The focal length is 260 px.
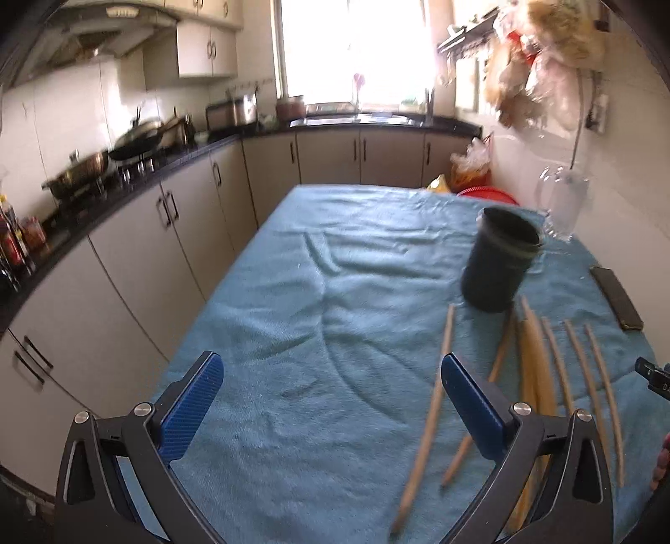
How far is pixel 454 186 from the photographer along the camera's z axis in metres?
1.174

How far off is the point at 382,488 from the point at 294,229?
0.383m

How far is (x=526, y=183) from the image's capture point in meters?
0.756

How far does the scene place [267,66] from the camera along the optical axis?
1.431 m

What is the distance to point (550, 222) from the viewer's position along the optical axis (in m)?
0.411

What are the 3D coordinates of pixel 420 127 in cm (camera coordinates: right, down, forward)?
(47.6, -82.9, 117.8)

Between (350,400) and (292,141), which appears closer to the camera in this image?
(350,400)

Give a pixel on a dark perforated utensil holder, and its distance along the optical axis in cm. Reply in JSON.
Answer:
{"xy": [498, 260], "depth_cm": 22.5}

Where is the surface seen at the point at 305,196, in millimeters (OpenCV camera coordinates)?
(-60, -180, 540)

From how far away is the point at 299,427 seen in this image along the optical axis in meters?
0.179

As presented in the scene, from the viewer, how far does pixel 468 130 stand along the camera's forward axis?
46.80 inches

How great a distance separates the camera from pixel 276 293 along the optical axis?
11.83 inches

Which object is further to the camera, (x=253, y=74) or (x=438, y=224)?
(x=253, y=74)

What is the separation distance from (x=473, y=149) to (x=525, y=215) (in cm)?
76.9

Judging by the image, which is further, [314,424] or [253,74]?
[253,74]

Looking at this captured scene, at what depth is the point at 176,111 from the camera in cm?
129.1

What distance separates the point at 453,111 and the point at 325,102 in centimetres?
97.7

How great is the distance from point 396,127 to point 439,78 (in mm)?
684
